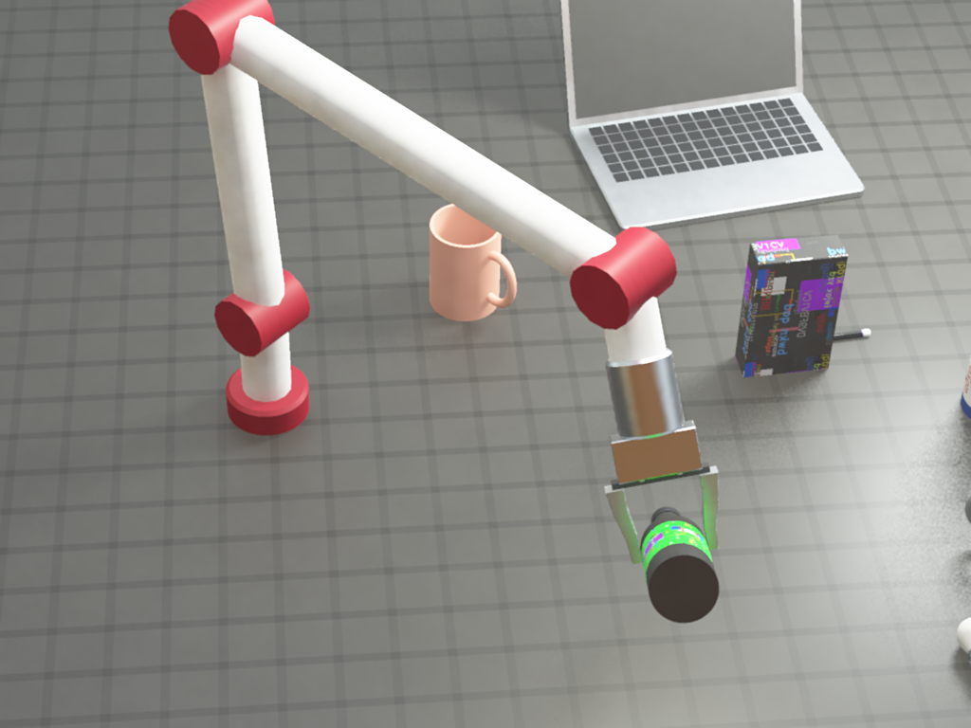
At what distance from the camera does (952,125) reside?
2.674m

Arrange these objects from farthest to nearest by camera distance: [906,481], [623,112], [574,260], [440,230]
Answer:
[623,112] → [440,230] → [906,481] → [574,260]

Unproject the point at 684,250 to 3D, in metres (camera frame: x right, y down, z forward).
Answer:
(0.228, -0.130, 2.482)

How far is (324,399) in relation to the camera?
228.5 cm

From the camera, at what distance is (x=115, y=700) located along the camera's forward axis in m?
1.981

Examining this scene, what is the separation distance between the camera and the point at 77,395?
7.483 feet

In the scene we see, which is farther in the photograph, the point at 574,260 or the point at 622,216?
the point at 622,216

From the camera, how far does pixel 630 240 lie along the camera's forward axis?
1.893 m

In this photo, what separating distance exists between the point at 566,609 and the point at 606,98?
2.602 feet

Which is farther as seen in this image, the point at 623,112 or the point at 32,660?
the point at 623,112

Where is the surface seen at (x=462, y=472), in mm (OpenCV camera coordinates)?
(-24, 111, 2209)

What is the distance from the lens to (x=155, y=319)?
2.373 m

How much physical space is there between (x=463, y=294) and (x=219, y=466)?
34.1 centimetres

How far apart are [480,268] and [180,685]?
59.3 cm

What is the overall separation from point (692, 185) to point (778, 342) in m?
0.325

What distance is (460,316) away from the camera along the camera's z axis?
7.801ft

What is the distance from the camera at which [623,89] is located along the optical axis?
2.635 metres
